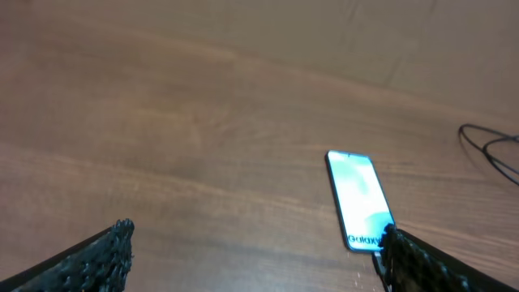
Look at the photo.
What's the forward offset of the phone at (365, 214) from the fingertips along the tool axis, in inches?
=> Approximately 7.8 inches.
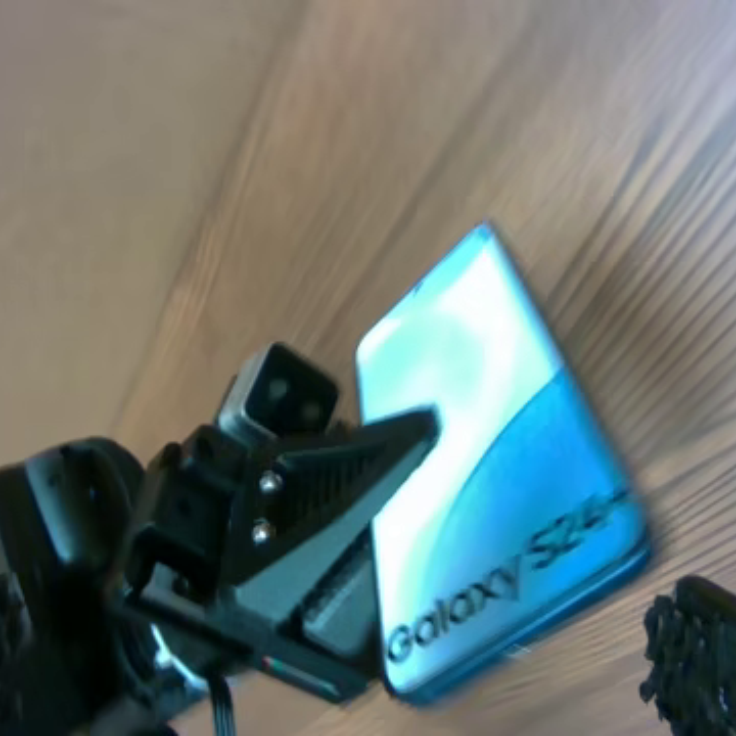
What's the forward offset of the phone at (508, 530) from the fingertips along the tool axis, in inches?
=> Approximately 2.2 inches.
